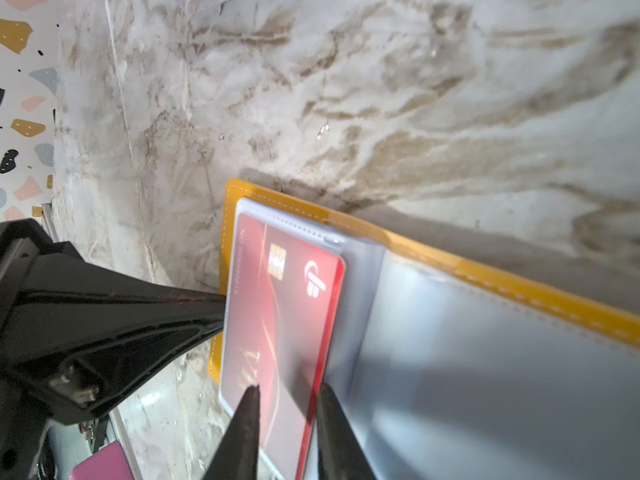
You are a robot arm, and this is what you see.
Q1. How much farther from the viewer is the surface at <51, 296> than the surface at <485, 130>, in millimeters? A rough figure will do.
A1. 25

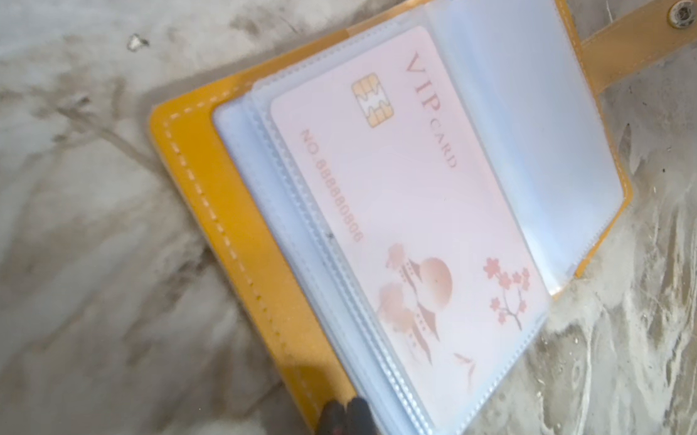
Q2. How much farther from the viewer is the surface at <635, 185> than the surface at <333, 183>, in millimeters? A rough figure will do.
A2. 91

